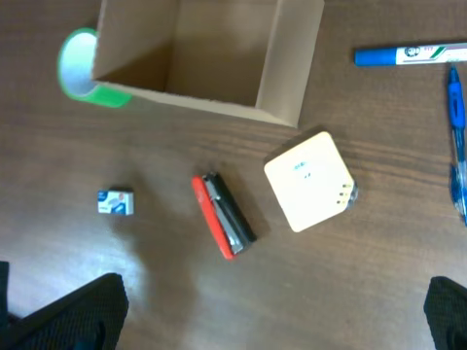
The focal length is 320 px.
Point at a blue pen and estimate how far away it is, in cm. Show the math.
Pixel: (460, 191)
Edge pixels: (457, 74), (461, 215)
Size in the image = √((461 - 457)² + (215 - 74)²) = 141 px
Physical size ≈ 12.6 cm
Depth = focal length · physical size / size in the image = 320 · 12.6 / 141 = 28.6 cm
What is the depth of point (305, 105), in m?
0.34
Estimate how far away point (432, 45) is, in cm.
29.3
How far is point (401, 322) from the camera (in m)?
0.31
